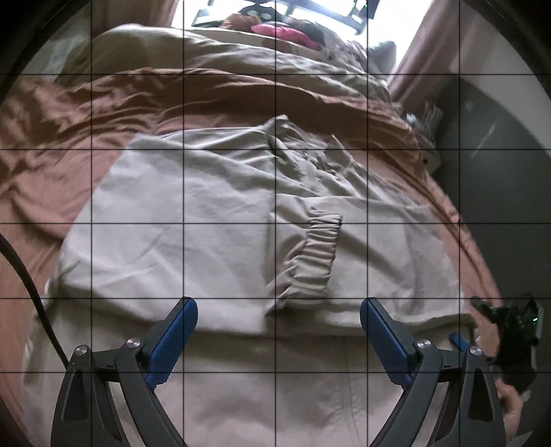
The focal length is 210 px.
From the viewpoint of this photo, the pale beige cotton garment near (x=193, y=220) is 230 mm away.
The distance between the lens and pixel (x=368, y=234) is 272 mm.
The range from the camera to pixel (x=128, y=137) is 295 mm.
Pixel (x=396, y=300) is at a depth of 219 mm.
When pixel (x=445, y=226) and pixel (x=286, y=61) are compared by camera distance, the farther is pixel (x=286, y=61).
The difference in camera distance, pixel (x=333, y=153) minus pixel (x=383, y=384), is 230 mm.
